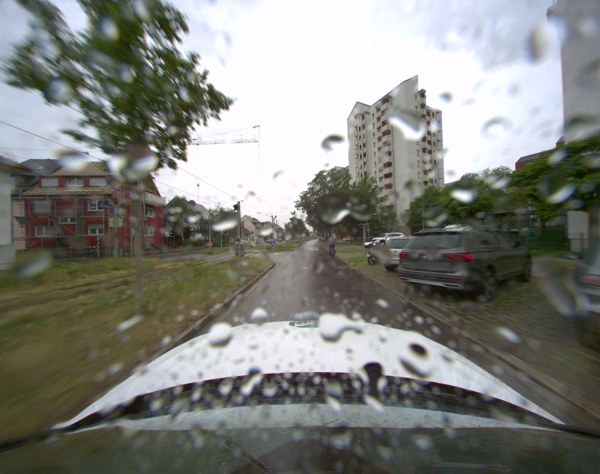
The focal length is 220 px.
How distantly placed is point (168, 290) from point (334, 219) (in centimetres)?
3637

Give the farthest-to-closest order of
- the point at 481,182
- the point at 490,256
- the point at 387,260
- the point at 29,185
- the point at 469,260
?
the point at 481,182, the point at 29,185, the point at 387,260, the point at 490,256, the point at 469,260

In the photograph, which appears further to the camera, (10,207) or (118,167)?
(10,207)

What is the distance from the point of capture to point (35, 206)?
80.3ft

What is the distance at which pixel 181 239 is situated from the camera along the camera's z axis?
4183 centimetres

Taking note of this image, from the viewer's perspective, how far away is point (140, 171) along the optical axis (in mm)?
3978

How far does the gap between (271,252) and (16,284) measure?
18.3 m

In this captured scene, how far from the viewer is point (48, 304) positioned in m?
5.70

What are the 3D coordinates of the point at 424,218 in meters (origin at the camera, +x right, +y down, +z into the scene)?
(26.67, -3.74, 49.64)

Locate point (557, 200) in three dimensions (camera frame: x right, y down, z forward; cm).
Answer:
(1057, -147, 936)

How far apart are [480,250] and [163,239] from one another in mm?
40193

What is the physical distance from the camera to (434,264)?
16.6 ft

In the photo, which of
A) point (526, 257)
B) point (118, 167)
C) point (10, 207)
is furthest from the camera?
point (10, 207)

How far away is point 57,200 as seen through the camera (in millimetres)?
24464

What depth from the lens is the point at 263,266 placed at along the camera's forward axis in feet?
35.9

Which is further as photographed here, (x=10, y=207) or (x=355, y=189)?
(x=355, y=189)

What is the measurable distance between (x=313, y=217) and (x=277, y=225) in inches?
727

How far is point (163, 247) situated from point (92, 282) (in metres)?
29.3

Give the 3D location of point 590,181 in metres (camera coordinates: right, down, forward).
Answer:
(10.68, -1.99, 8.37)

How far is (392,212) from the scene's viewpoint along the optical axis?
49.9 m

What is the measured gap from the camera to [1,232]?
14.7 metres

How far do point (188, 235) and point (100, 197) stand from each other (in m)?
17.0
